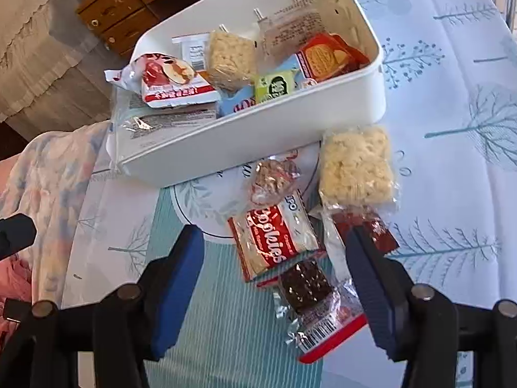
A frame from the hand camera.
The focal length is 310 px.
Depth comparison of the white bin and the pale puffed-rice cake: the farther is the white bin.
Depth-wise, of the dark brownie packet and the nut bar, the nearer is the dark brownie packet.
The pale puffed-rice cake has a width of 6.0 centimetres.
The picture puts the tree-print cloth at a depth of 24.6 centimetres.
